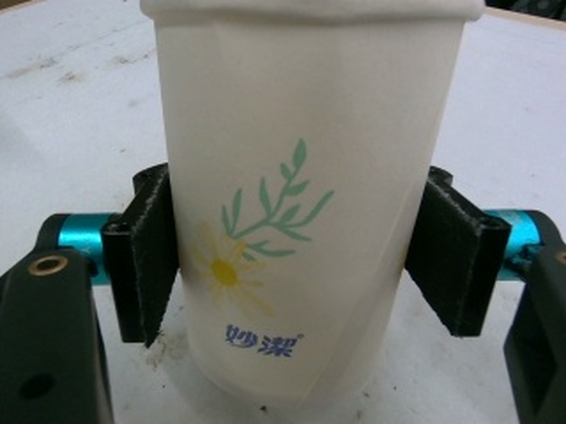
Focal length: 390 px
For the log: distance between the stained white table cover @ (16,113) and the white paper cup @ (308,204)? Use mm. around 240 mm
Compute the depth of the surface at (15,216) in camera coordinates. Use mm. around 167 mm
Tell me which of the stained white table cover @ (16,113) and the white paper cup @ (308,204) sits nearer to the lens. the white paper cup
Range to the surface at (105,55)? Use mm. around 279 mm
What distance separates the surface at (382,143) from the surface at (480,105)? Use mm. around 185 mm
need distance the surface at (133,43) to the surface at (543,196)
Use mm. around 287 mm
